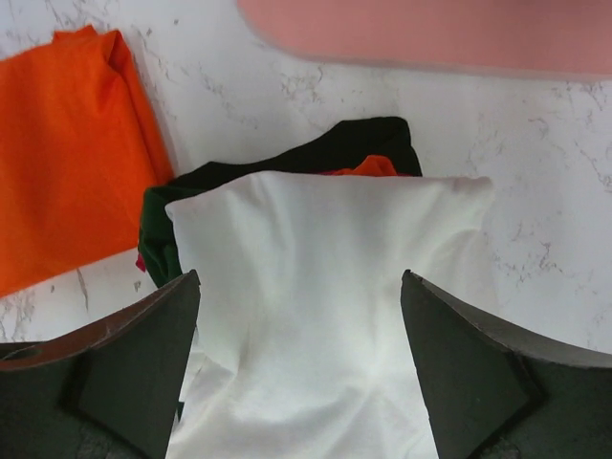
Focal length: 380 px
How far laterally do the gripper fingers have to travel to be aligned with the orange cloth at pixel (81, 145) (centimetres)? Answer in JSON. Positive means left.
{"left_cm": 18.6}
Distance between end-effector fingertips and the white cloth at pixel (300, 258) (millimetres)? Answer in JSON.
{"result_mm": 90}
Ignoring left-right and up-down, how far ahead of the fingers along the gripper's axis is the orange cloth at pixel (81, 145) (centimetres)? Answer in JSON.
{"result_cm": 18.0}
